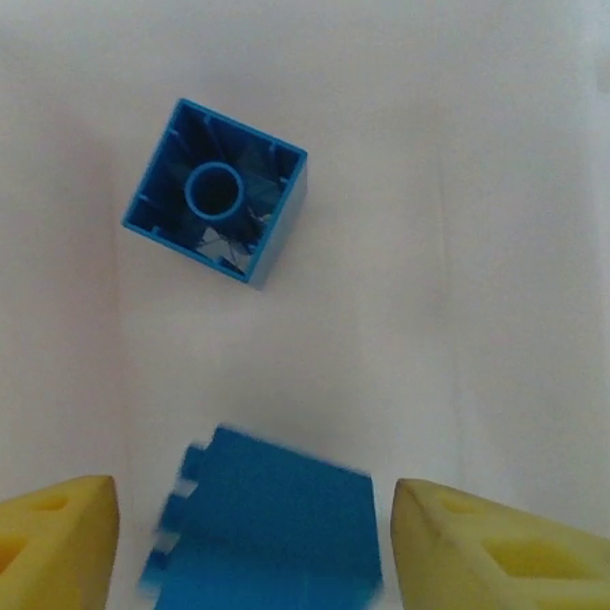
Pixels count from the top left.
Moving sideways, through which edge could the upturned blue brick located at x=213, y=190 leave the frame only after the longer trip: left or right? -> Right
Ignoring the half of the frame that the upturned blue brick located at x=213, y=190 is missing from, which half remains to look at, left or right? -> Left
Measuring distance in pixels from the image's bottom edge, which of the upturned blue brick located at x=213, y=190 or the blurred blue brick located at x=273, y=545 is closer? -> The blurred blue brick
